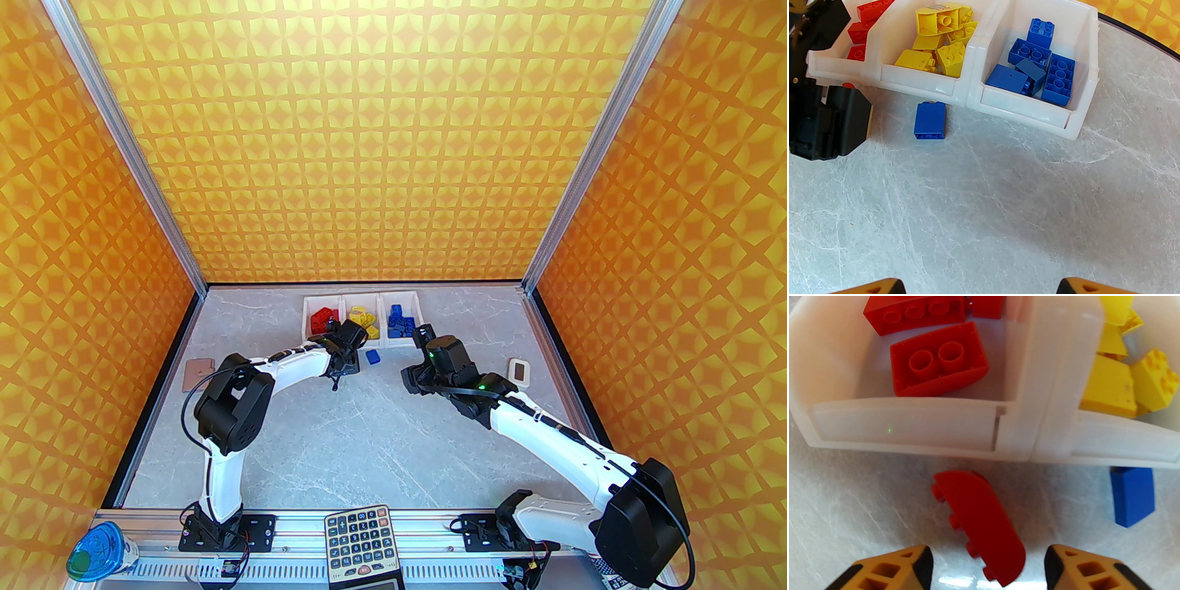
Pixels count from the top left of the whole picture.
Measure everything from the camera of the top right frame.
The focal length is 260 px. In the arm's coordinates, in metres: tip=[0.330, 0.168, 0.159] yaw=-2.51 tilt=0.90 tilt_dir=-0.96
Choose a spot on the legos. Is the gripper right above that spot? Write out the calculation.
Legos: pixel (951, 60)
Where the gripper would land: (973, 273)
Offset right in the image ≈ -0.025 m
Offset up in the image ≈ 0.215 m
Image right, in the arm's axes = (cos(yaw), sin(yaw)) = (cos(-2.51), sin(-2.51)) = (-0.807, -0.590)
Image up, in the arm's axes = (-sin(yaw), cos(yaw)) = (0.590, -0.807)
Move = offset right · image right + offset up · image up = -0.025 · (-0.807, -0.590) + 0.215 · (0.590, -0.807) = (0.147, -0.159) m
Goal = tip + move = (0.330, 0.168) + (0.147, -0.159) = (0.477, 0.009) m
Distance to move = √(0.147² + (-0.159)²) = 0.217 m
Lined up (within 0.02 m)? 0.217 ≥ 0.02, so no
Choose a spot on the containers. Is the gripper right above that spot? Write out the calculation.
Containers: pixel (1022, 108)
Where the gripper would land: (973, 273)
Offset right in the image ≈ 0.048 m
Offset up in the image ≈ 0.153 m
Image right, in the arm's axes = (cos(yaw), sin(yaw)) = (cos(-2.51), sin(-2.51)) = (-0.807, -0.590)
Image up, in the arm's axes = (-sin(yaw), cos(yaw)) = (0.590, -0.807)
Move = offset right · image right + offset up · image up = 0.048 · (-0.807, -0.590) + 0.153 · (0.590, -0.807) = (0.052, -0.152) m
Goal = tip + move = (0.330, 0.168) + (0.052, -0.152) = (0.382, 0.016) m
Distance to move = √(0.052² + (-0.152)²) = 0.161 m
Lined up (within 0.02 m)? 0.161 ≥ 0.02, so no
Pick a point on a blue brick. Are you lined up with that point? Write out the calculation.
Blue brick: pixel (929, 120)
Where the gripper would land: (973, 273)
Offset right in the image ≈ -0.047 m
Offset up in the image ≈ 0.156 m
Image right, in the arm's axes = (cos(yaw), sin(yaw)) = (cos(-2.51), sin(-2.51)) = (-0.807, -0.590)
Image up, in the arm's axes = (-sin(yaw), cos(yaw)) = (0.590, -0.807)
Move = offset right · image right + offset up · image up = -0.047 · (-0.807, -0.590) + 0.156 · (0.590, -0.807) = (0.130, -0.098) m
Goal = tip + move = (0.330, 0.168) + (0.130, -0.098) = (0.460, 0.070) m
Distance to move = √(0.130² + (-0.098)²) = 0.163 m
Lined up (within 0.02 m)? 0.163 ≥ 0.02, so no
